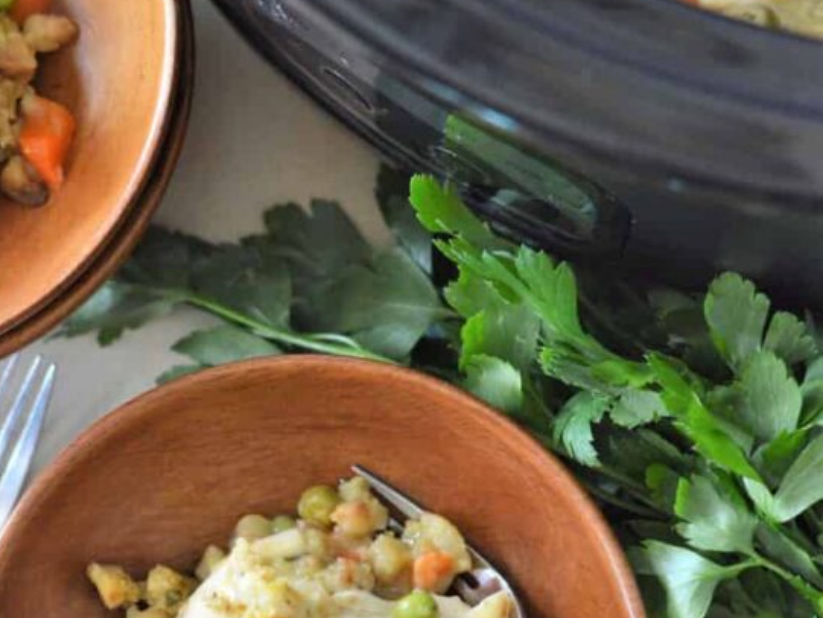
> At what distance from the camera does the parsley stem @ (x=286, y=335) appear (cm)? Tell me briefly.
From where the picture was taken, the parsley stem @ (x=286, y=335) is about 68.0 centimetres away.
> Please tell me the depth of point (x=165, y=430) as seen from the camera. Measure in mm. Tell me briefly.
The distance between the lens and point (x=165, y=430) is 663 millimetres.
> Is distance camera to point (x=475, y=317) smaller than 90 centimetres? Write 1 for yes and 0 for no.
1
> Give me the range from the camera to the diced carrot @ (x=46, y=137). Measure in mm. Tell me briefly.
Looking through the camera, the diced carrot @ (x=46, y=137) is about 683 millimetres away.
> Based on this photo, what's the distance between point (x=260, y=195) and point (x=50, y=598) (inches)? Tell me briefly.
Point (x=260, y=195) and point (x=50, y=598) sit about 4.9 inches from each other.
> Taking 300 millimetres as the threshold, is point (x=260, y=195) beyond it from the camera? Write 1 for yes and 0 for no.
1
